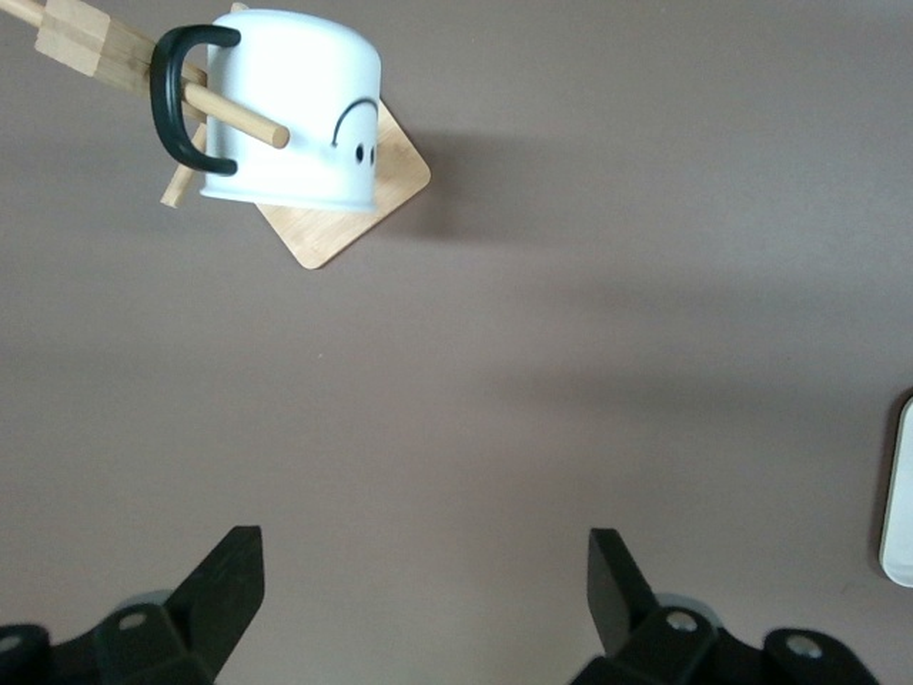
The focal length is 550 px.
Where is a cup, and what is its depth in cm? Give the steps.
Location: (300, 70)
Endpoints: (153, 103), (376, 113)
Apparent size = √((376 − 153)² + (113 − 103)²) = 223 px
Real size ≈ 10.1 cm
Distance = focal length × real size ÷ apparent size = 550 × 10.1 ÷ 223 = 24.9 cm
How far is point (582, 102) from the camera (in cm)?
52.7
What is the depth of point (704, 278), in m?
0.551
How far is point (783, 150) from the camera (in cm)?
52.5
